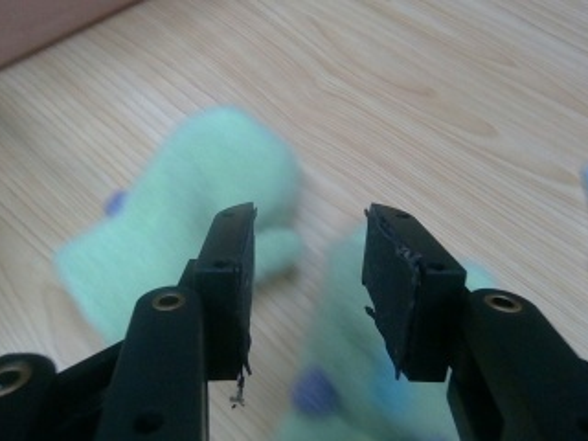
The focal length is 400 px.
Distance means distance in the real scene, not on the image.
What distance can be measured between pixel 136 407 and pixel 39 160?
0.637 feet

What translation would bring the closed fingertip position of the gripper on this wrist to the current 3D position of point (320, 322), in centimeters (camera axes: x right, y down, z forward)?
(0.8, 3.3, 4.1)

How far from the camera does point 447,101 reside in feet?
0.795

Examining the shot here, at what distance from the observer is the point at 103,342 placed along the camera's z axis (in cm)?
15.7

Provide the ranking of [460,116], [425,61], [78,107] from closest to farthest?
[78,107] → [460,116] → [425,61]

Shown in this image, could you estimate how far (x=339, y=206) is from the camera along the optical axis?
199 millimetres

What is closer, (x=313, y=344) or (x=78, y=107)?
(x=313, y=344)

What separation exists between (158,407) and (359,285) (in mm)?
115

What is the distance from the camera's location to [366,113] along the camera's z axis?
0.232 meters

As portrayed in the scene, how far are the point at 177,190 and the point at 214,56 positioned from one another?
0.375ft

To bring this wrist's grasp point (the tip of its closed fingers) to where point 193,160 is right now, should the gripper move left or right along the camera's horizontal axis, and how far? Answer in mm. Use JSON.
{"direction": "left", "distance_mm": 47}

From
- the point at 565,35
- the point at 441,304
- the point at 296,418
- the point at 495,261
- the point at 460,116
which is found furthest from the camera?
the point at 565,35

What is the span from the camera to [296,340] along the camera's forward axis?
166 mm

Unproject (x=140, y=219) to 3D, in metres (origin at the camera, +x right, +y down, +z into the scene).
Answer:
(-0.066, 0.000, 0.167)

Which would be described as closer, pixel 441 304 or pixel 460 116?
pixel 441 304

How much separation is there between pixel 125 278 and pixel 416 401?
11.4 cm

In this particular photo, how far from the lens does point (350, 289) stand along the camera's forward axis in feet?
0.503

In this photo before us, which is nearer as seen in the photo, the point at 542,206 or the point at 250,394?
the point at 250,394

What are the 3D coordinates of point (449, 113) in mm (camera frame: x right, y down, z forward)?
(90, -63, 238)

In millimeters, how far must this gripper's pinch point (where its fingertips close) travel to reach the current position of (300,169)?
100

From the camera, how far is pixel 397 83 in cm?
24.6

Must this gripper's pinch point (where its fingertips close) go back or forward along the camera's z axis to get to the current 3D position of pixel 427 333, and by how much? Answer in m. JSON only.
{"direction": "back", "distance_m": 0.036}

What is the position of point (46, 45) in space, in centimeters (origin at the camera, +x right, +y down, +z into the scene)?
(-15.0, -10.7, 23.3)

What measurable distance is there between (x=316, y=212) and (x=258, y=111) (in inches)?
2.82

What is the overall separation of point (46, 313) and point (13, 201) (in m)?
0.062

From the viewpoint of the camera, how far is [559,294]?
18.7cm

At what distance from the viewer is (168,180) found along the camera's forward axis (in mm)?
174
